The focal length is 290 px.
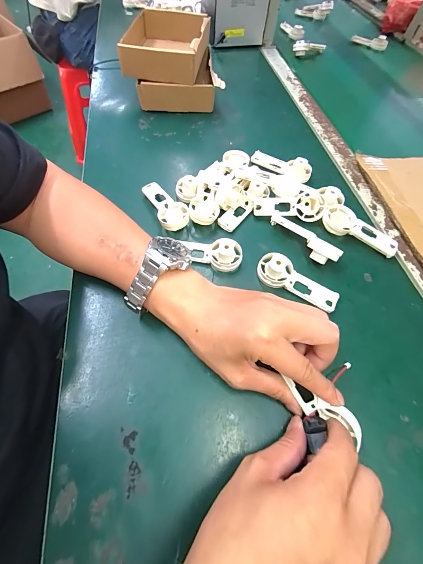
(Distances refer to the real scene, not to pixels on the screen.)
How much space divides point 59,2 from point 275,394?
1311 mm

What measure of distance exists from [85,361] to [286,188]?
0.33 meters

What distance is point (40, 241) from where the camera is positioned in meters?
0.33

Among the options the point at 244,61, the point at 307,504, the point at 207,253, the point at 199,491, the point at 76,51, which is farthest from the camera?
the point at 76,51

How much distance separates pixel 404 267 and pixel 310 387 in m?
0.22

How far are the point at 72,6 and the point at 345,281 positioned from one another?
1231mm

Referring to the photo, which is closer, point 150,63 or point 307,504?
point 307,504

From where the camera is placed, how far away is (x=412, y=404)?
0.31 m

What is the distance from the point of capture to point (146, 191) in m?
0.39

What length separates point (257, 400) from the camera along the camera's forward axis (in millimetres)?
301

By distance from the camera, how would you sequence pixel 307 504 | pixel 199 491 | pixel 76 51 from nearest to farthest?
1. pixel 307 504
2. pixel 199 491
3. pixel 76 51

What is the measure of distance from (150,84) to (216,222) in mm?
291

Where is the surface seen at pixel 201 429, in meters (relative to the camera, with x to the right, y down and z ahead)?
(-0.010, 0.123, 0.288)

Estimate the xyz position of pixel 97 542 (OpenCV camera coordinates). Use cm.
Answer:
(-8.5, 18.5, 25.3)

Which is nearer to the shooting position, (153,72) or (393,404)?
(393,404)

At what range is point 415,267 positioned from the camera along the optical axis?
372mm

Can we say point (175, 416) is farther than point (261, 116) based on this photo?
No

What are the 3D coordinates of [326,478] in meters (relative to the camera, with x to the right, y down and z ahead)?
(0.069, 0.113, 0.206)

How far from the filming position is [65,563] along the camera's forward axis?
248mm

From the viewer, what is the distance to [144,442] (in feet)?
0.93

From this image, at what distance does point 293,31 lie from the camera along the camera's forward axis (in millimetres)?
686

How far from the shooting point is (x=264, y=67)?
23.44 inches

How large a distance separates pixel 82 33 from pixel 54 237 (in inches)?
43.58
